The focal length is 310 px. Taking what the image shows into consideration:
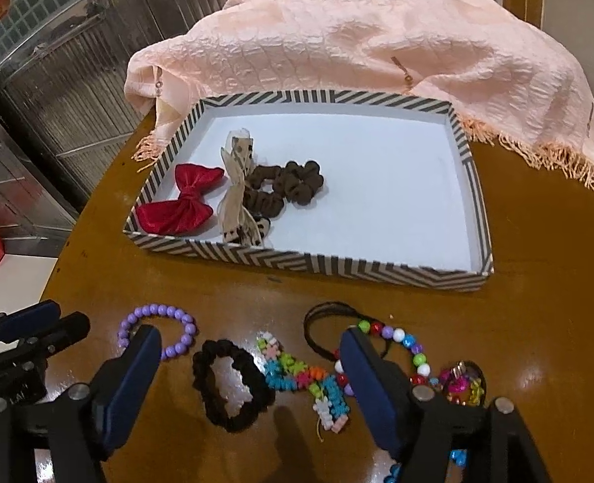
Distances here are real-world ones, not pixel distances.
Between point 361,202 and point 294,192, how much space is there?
6.5 cm

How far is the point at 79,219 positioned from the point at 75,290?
121 millimetres

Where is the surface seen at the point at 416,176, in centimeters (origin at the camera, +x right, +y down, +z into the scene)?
(12.6, -6.6, 29.5)

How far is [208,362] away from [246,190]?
15.4cm

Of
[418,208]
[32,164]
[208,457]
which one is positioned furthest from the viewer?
[32,164]

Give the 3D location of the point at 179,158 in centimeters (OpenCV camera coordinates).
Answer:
(-14.0, -10.2, 34.0)

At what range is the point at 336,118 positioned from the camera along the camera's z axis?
35.9cm

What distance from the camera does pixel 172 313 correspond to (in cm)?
24.2

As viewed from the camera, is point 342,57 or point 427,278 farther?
point 342,57

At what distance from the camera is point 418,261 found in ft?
0.81

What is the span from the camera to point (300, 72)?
0.38m

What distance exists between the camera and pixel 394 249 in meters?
0.26

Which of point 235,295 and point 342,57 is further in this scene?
point 342,57

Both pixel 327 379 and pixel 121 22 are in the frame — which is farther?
pixel 121 22

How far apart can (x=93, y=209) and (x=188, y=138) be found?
16.8cm

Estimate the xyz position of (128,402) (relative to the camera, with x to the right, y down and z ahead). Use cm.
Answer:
(-4.7, 4.7, 6.9)

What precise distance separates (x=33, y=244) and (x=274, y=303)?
2.20 meters

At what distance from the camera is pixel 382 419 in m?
0.07

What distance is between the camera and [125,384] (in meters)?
0.07

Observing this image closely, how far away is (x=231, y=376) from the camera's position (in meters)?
0.21

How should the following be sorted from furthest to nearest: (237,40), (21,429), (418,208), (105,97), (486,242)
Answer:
(105,97)
(237,40)
(418,208)
(486,242)
(21,429)

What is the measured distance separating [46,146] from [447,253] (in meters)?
1.41

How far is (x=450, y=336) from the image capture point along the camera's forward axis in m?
0.21
